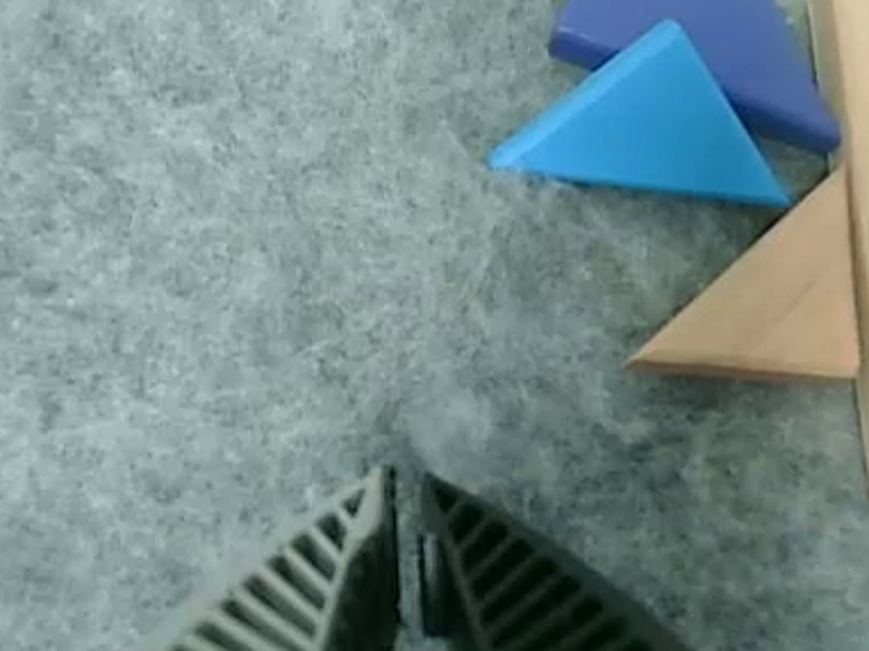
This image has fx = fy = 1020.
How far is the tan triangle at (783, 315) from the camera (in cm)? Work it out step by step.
Actual size ≈ 2.3 cm
Endpoints: (735, 262), (841, 378)
Size in pixels = √((841 − 735)² + (378 − 262)²) = 157 px
Depth = focal length × actual size / size in pixels = 1020 × 2.3 / 157 = 14.9 cm
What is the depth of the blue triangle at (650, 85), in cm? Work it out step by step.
Actual size ≈ 2.3 cm
Endpoints: (638, 187), (658, 26)
Size in pixels = √((658 − 638)² + (187 − 26)²) = 162 px
Depth = focal length × actual size / size in pixels = 1020 × 2.3 / 162 = 14.5 cm
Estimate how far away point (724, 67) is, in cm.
16.0
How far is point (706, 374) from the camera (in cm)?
15.3
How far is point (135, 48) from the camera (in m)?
0.15
